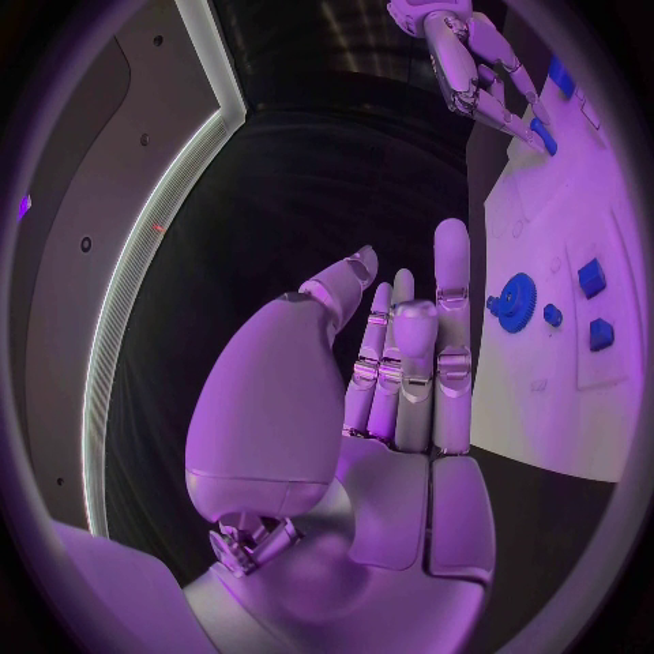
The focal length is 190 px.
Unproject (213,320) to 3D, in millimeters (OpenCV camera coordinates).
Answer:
(-464, -19, 652)

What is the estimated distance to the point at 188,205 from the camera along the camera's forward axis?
890 millimetres

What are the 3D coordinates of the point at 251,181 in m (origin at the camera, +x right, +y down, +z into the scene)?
(-0.411, -0.612, 0.808)

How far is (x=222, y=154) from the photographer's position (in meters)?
0.970

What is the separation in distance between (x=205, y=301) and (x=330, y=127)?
101.4 centimetres

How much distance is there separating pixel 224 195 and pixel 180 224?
35.0 centimetres

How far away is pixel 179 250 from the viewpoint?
0.795m

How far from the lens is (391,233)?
624 millimetres

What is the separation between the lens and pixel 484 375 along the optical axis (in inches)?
7.91

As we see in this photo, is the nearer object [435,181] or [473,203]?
[473,203]

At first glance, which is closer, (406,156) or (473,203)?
(473,203)

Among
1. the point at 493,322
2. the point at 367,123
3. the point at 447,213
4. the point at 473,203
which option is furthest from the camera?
the point at 367,123

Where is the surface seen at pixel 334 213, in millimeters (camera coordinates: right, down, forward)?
(20, -360, 677)

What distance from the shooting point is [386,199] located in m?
0.664

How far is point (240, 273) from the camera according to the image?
2.228ft

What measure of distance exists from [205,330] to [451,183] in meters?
1.215

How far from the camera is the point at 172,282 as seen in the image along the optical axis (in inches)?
29.41

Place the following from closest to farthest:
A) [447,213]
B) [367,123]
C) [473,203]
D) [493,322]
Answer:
1. [493,322]
2. [473,203]
3. [447,213]
4. [367,123]

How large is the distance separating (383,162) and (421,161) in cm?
20.3

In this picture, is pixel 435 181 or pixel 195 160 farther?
pixel 195 160

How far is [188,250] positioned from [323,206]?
2.389ft

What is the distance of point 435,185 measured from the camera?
657mm

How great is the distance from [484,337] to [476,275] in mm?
120
